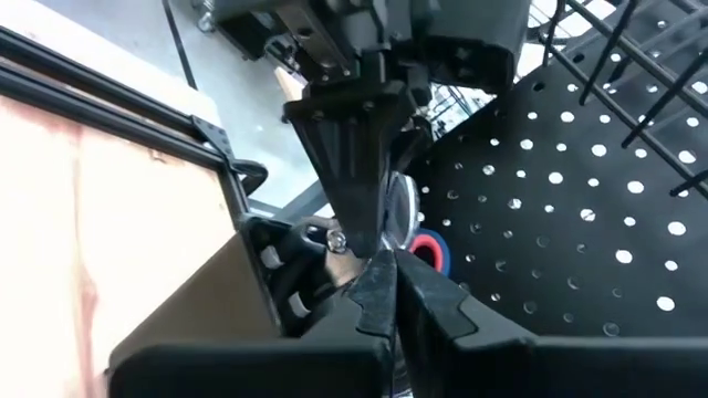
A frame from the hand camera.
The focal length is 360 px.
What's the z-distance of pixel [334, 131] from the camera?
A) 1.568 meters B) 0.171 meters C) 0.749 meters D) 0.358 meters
B
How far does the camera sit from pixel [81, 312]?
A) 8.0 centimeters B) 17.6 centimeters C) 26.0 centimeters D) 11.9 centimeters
C
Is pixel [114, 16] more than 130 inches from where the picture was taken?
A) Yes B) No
B
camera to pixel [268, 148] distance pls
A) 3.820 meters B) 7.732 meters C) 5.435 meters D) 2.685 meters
D
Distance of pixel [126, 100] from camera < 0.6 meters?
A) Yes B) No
A
